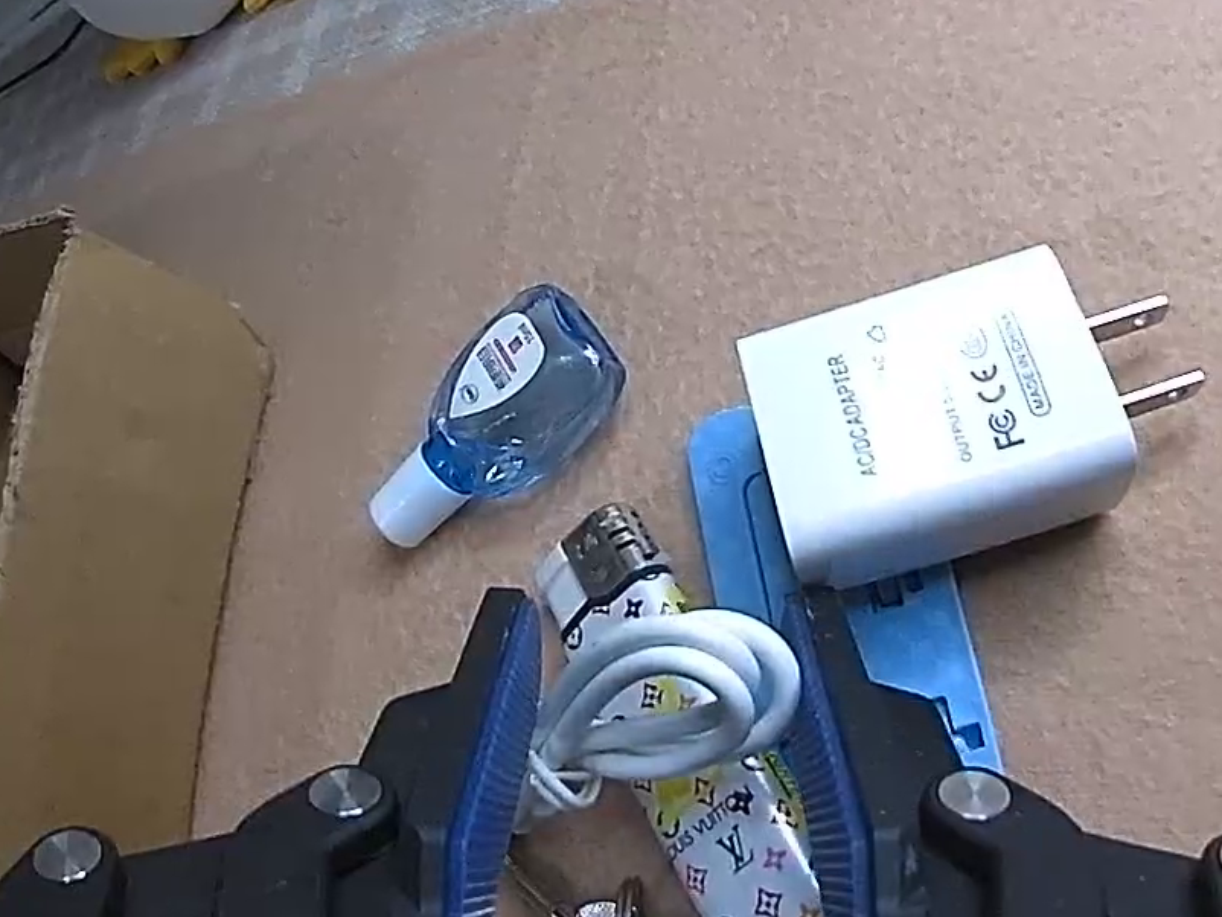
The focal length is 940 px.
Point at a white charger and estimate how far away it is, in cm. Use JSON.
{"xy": [943, 418], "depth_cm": 11.4}
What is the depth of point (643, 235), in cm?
18.1
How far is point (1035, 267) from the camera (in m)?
0.119
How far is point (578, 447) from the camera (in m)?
0.170
